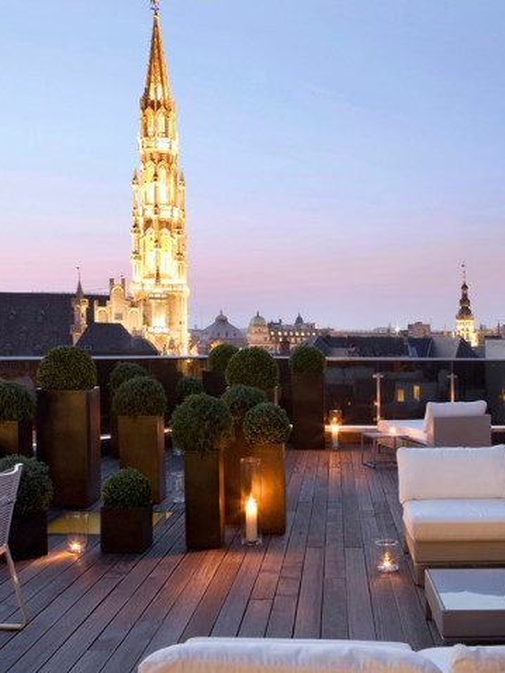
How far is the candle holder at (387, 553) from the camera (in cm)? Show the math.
Opposite edges: (387, 538), (387, 573)
Physical size ≈ 22.9 cm
Apparent size = 573 - 538 = 35 px
Focal length ≈ 810 px
Depth = focal length * physical size / apparent size = 810 * 22.9 / 35 = 530.0 cm
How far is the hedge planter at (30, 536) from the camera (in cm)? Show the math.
Opposite edges: (28, 512), (28, 560)
Physical size ≈ 34.3 cm
Apparent size = 560 - 512 = 48 px
Depth = focal length * physical size / apparent size = 810 * 34.3 / 48 = 578.8 cm
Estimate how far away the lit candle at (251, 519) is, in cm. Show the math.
Opposite edges: (250, 495), (251, 544)
Physical size ≈ 37.4 cm
Apparent size = sqrt((251 - 250)^2 + (544 - 495)^2) = 49 px
Depth = focal length * physical size / apparent size = 810 * 37.4 / 49 = 618.2 cm
